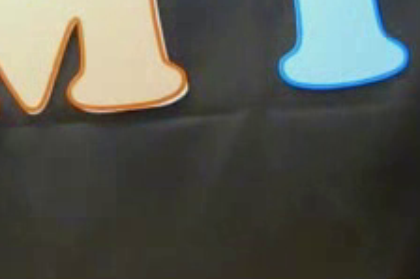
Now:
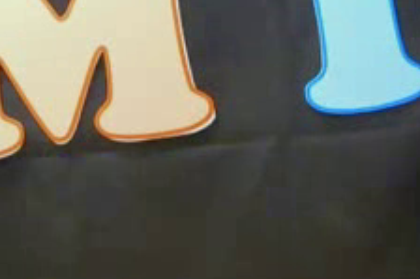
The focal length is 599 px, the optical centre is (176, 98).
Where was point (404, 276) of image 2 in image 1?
[381, 256]
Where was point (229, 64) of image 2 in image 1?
[204, 37]
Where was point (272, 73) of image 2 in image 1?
[248, 47]
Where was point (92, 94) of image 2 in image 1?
[66, 65]
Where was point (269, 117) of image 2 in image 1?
[243, 90]
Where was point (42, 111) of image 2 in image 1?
[16, 81]
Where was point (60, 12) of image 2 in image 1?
out of view
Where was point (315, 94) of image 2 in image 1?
[290, 68]
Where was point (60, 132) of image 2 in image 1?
[34, 102]
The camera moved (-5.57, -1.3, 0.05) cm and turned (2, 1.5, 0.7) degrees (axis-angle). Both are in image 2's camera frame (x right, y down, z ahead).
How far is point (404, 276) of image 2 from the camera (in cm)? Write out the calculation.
Same point in image 1: (381, 256)
Lens distortion: too large to triangulate
Depth: about 77.0 cm
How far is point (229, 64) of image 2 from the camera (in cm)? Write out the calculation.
Same point in image 1: (204, 37)
Lens distortion: too large to triangulate
Depth: about 77.4 cm
